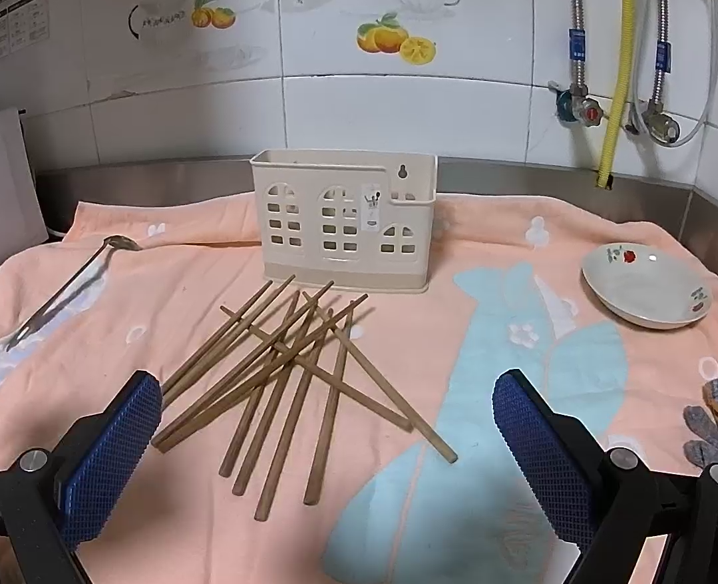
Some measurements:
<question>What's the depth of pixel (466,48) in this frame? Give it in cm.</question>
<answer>43.9</answer>
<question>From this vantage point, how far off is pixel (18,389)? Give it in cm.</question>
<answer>28.7</answer>
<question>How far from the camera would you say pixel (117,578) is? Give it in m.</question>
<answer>0.176</answer>
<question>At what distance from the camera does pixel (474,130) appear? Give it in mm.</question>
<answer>496</answer>
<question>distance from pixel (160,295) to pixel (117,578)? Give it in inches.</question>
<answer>12.8</answer>
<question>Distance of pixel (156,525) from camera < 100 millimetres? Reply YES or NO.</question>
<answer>NO</answer>
